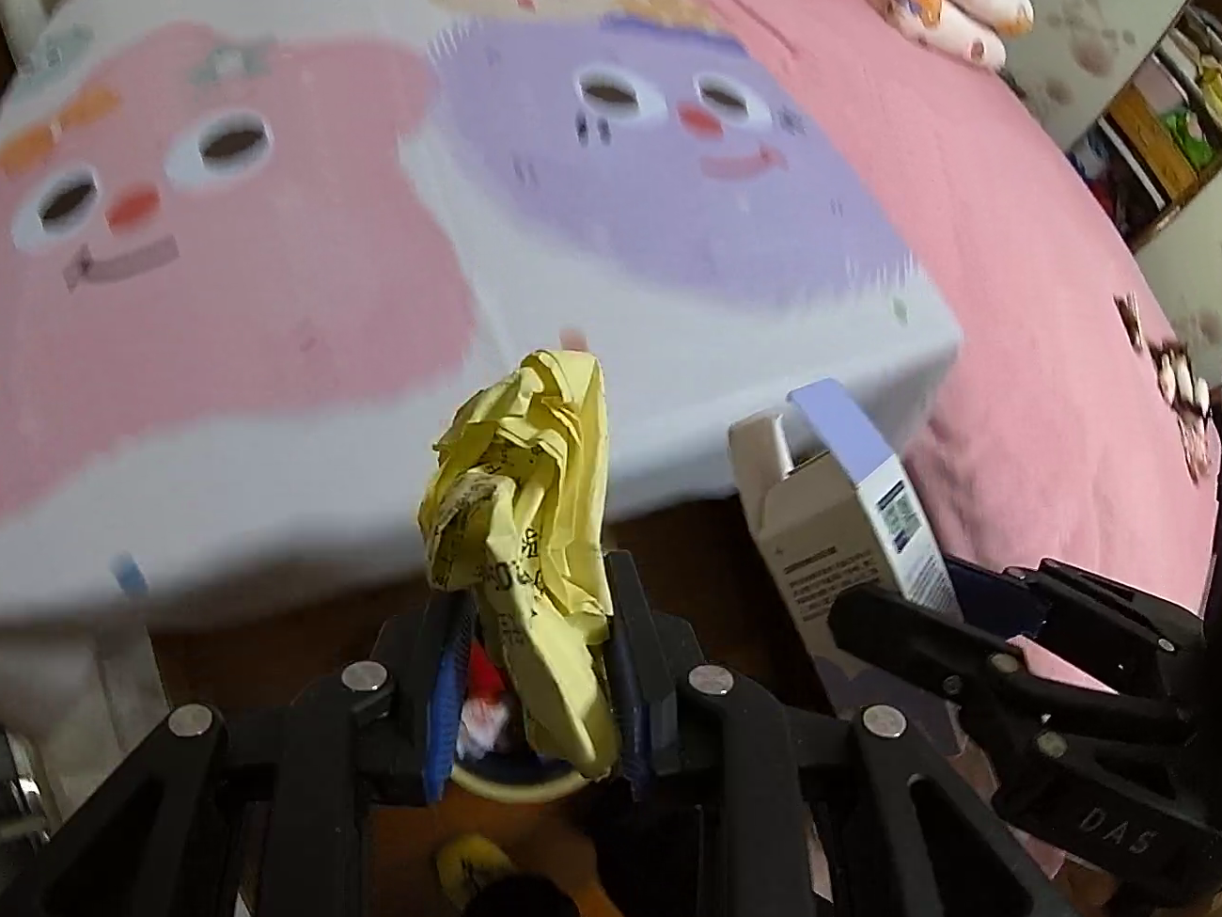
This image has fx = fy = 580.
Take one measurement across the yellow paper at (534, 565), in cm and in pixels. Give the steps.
True span ≈ 3.1 cm
Endpoints: (428, 569), (601, 563)
Span in the image = sqrt((601 - 428)^2 + (569 - 563)^2) = 173 px
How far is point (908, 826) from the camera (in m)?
0.045
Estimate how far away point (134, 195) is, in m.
0.256
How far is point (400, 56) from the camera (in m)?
0.335
